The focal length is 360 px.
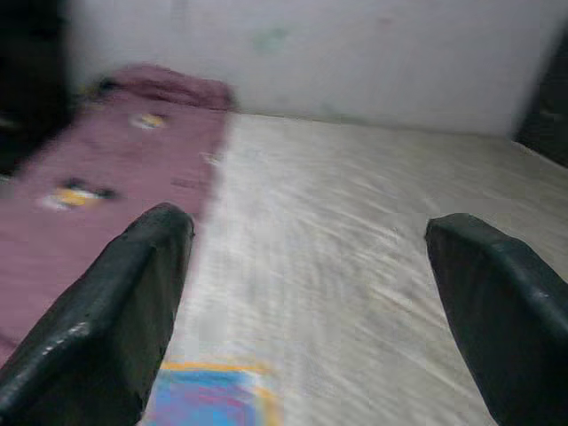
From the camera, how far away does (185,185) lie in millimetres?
846

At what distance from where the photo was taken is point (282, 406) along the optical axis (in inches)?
17.47

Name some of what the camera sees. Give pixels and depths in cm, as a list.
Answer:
- book (209, 394): 43.1 cm

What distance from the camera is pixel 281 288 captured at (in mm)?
619

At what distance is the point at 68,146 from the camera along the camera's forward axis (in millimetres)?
931

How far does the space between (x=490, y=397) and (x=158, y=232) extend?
0.257 feet

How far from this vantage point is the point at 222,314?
1.817ft

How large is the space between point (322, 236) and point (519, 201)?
680mm

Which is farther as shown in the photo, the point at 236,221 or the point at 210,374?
the point at 236,221

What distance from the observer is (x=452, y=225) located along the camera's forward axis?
3.65 inches

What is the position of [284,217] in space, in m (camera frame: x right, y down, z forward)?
(0.001, 0.023, 0.815)

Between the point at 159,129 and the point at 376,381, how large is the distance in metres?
0.915

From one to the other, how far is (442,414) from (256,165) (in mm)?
742

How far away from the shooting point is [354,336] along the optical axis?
55.0 cm

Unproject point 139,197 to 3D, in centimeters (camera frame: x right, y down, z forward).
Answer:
(-31.1, -2.2, 77.9)

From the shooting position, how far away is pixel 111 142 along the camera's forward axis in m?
0.976

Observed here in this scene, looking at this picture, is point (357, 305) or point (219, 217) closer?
point (357, 305)
